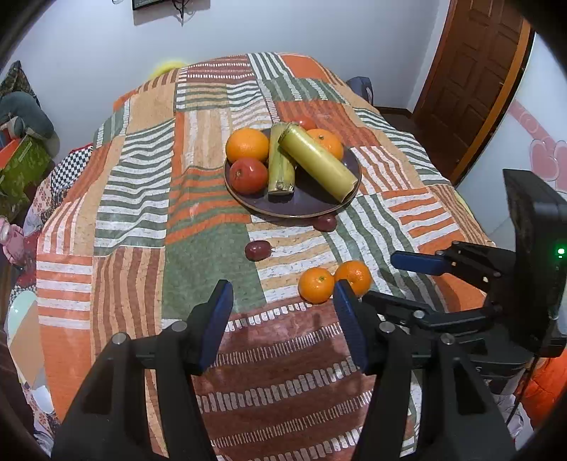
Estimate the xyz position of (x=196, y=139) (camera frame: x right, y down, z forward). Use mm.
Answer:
(-153, -155, 335)

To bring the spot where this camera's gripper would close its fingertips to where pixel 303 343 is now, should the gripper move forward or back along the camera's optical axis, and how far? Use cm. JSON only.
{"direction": "forward", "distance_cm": 4.5}

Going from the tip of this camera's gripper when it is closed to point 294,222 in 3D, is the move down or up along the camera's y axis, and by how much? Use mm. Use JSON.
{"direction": "up", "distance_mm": 43}

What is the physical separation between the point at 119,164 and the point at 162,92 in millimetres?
207

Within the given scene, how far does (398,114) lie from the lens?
1788mm

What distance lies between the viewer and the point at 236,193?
26.5 cm

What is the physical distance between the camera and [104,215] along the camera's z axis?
0.739ft

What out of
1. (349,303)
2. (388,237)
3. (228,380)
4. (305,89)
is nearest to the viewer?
(349,303)

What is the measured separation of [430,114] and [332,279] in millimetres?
2197

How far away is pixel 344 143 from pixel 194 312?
352 millimetres

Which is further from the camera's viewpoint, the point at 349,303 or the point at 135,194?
the point at 135,194

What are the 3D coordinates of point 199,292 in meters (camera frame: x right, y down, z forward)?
(-0.086, 0.063, 0.202)

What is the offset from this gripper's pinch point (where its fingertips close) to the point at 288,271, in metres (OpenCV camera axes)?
(0.005, 0.008, 0.091)

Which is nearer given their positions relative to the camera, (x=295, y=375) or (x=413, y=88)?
(x=295, y=375)

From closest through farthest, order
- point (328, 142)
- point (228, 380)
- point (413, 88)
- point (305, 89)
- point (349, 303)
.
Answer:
point (349, 303) < point (228, 380) < point (328, 142) < point (305, 89) < point (413, 88)

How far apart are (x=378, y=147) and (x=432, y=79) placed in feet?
6.344

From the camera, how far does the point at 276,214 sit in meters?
0.245

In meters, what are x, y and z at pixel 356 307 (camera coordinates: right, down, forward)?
(0.033, 0.036, 0.091)

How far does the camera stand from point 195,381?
0.478 ft

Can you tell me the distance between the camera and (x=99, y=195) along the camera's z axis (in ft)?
0.769

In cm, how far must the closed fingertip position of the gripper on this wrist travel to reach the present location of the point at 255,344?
8.6

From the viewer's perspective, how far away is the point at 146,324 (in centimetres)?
17.0

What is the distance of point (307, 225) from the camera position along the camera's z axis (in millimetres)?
259

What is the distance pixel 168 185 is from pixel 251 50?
1.170m

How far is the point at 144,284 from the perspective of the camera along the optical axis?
19.2 centimetres

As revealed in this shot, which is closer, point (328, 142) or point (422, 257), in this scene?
point (422, 257)

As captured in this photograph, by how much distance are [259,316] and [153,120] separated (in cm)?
43.3
